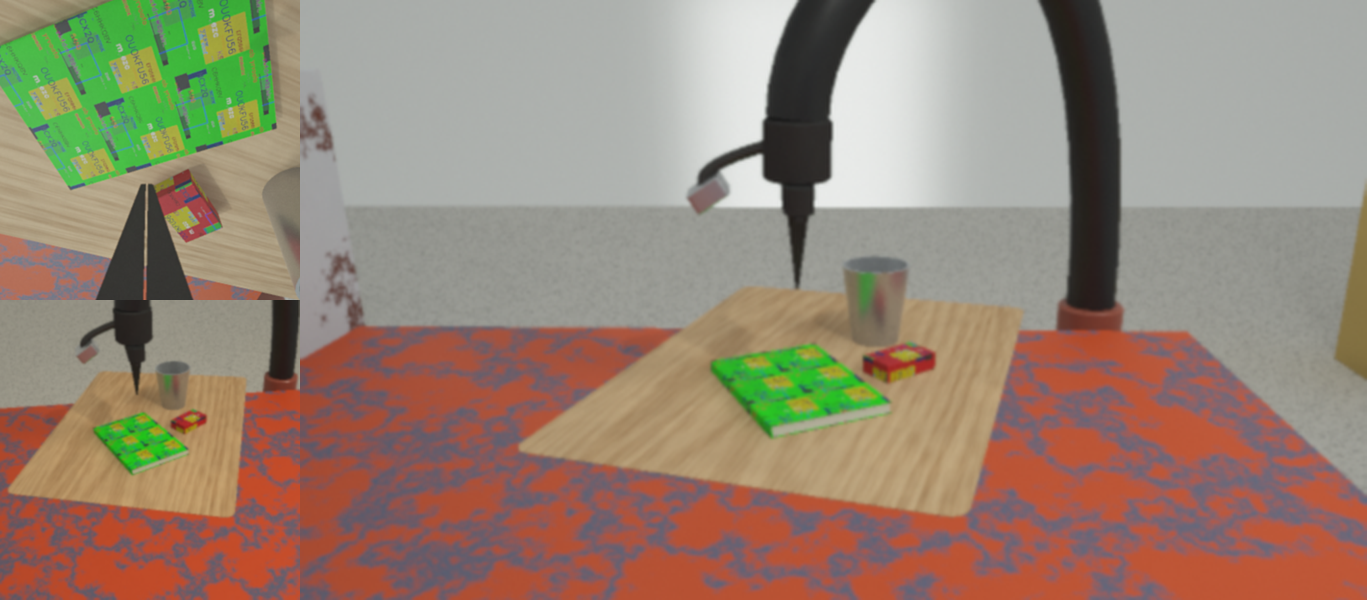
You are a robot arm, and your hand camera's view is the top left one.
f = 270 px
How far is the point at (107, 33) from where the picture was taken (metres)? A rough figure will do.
~0.19 m.
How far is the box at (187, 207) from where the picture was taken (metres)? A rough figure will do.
~0.27 m.
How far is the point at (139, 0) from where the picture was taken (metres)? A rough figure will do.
~0.18 m.
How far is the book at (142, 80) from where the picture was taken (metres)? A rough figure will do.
~0.21 m.
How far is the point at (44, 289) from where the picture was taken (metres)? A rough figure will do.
~0.38 m.
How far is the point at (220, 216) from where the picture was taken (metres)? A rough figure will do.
~0.31 m.
